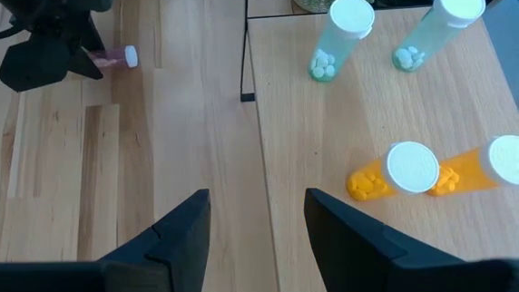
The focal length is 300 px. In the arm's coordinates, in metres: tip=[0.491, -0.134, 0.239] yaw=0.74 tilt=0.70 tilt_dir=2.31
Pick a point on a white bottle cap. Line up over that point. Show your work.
White bottle cap: at (499, 152)
Going straight down, the gripper lands at: (244, 235)
Gap right in the image ≈ 0.123 m
Gap up in the image ≈ 0.030 m
Image right, in the arm's axes = (cos(yaw), sin(yaw)) = (cos(0.74), sin(0.74)) = (0.738, 0.674)
Image up, in the arm's axes = (-sin(yaw), cos(yaw)) = (-0.674, 0.738)
Move = gap right · image right + gap up · image up = 0.123 · (0.738, 0.674) + 0.030 · (-0.674, 0.738) = (0.071, 0.105) m
New position = tip + move = (0.491, -0.134) + (0.071, 0.105) = (0.562, -0.029) m
Length of the move = √(0.071² + 0.105²) = 0.127 m
Lined up before moving (within 0.02 m)? 0.127 ≥ 0.02, so no
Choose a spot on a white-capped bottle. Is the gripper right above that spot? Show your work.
White-capped bottle: at (350, 16)
Going straight down, the gripper lands at: (244, 235)
Gap right in the image ≈ 0.057 m
Gap up in the image ≈ 0.112 m
Image right, in the arm's axes = (cos(yaw), sin(yaw)) = (cos(0.74), sin(0.74)) = (0.738, 0.674)
Image up, in the arm's axes = (-sin(yaw), cos(yaw)) = (-0.674, 0.738)
Move = gap right · image right + gap up · image up = 0.057 · (0.738, 0.674) + 0.112 · (-0.674, 0.738) = (-0.033, 0.121) m
New position = tip + move = (0.491, -0.134) + (-0.033, 0.121) = (0.458, -0.013) m
Length of the move = √((-0.033)² + 0.121²) = 0.125 m
Lined up (within 0.02 m)? 0.125 ≥ 0.02, so no
